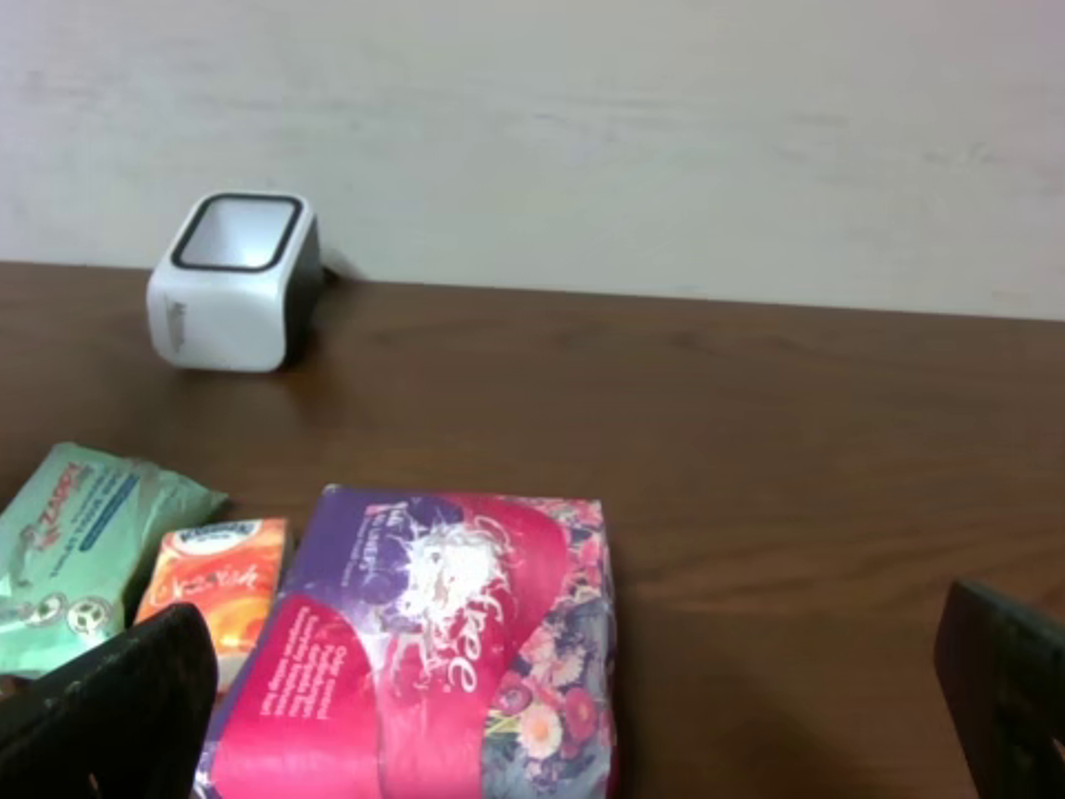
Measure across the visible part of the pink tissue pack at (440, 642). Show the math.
Real size ≈ 11.2 cm
Edges: (260, 642), (613, 642)
Size in the image = 613 - 260 = 353 px
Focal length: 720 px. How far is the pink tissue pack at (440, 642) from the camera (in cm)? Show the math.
Distance = focal length · real size / size in the image = 720 · 11.2 / 353 = 22.8 cm
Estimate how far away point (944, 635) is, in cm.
9.4
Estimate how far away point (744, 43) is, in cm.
49.6
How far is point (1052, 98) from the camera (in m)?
0.510
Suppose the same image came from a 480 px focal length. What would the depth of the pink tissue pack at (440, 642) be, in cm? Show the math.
Distance = focal length · real size / size in the image = 480 · 11.2 / 353 = 15.2 cm
